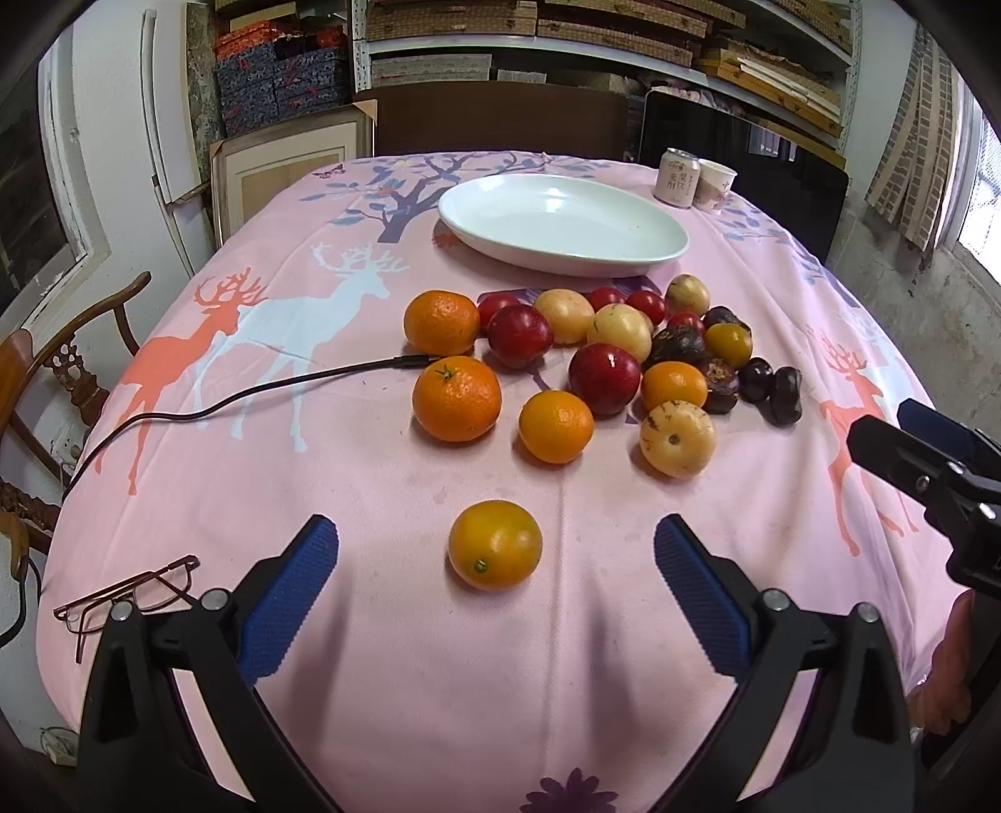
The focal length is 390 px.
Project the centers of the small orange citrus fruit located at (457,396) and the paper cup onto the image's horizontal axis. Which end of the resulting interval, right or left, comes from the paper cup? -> right
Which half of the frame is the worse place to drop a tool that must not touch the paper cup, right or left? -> right
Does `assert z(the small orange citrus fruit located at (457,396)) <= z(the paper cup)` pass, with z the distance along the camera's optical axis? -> yes
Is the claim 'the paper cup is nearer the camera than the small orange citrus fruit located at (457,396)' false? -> yes
